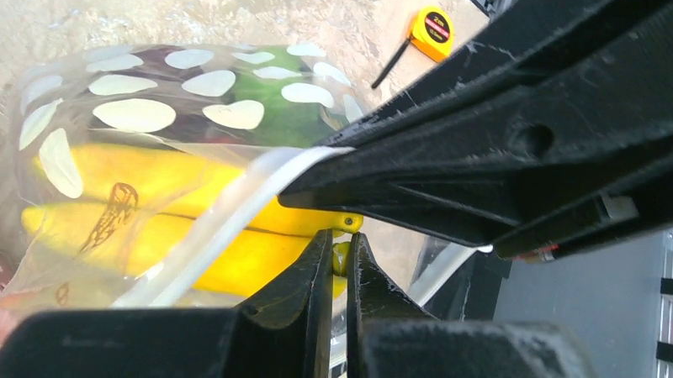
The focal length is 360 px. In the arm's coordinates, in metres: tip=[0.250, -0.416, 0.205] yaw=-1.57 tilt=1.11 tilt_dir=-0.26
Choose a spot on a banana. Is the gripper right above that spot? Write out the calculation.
Banana: pixel (85, 234)
Where the gripper would land: (249, 246)
Error right in the picture ≈ -0.094 m
Error up in the picture ≈ 0.000 m
Picture right, in the arm's axes = (cos(yaw), sin(yaw)) = (cos(-1.57), sin(-1.57)) = (0.001, -1.000)
Picture up, in the arm's axes = (-sin(yaw), cos(yaw)) = (1.000, 0.001)
Move = error right × picture right + error up × picture up = -0.094 × (0.001, -1.000) + 0.000 × (1.000, 0.001) = (0.000, 0.094) m
Goal = tip + move = (0.250, -0.416) + (0.000, 0.094) = (0.250, -0.322) m
Length of the move = √(0.000² + 0.094²) = 0.094 m
Lined up (within 0.02 m)? 0.094 ≥ 0.02, so no
